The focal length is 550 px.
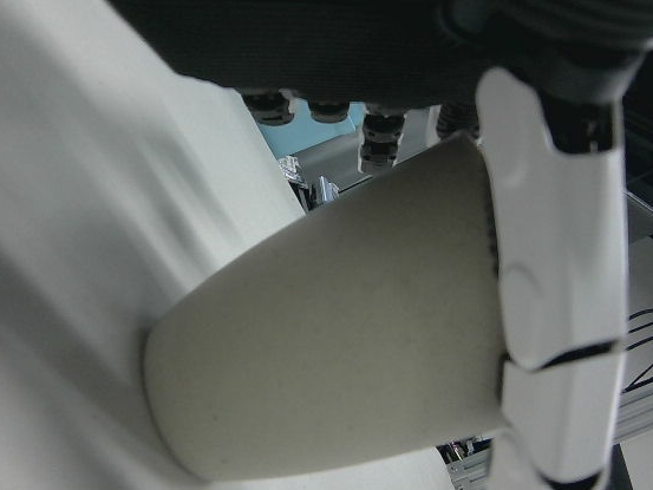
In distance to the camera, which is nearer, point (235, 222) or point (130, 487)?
point (130, 487)

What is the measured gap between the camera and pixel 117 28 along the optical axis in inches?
10.43

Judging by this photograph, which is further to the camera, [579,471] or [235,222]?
[235,222]

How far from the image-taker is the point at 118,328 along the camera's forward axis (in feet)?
0.535

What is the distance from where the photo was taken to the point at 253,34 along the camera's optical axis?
0.084m

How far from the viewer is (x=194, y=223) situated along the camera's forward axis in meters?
0.258

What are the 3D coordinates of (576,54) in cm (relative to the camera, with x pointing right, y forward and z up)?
(3.2, 6.8, 2.4)

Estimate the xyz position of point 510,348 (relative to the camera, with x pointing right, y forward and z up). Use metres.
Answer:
(0.031, 0.093, -0.018)

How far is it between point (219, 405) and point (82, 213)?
7.5 cm

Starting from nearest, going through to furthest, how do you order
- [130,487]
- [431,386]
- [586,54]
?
1. [586,54]
2. [431,386]
3. [130,487]

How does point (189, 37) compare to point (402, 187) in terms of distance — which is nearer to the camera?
point (189, 37)

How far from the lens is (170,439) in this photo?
155mm

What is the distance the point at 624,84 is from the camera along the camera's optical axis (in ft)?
0.233

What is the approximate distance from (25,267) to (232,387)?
59mm

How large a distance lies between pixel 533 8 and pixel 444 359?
0.073 metres

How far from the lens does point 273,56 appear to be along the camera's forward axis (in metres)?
0.089

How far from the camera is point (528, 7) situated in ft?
0.214

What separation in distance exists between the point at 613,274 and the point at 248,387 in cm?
8.8

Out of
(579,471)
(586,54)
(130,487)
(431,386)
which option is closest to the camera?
(586,54)

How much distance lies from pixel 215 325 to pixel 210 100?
28.2 cm

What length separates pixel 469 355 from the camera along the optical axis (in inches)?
4.48

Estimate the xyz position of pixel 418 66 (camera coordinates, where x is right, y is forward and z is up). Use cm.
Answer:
(1.5, 8.9, 2.9)
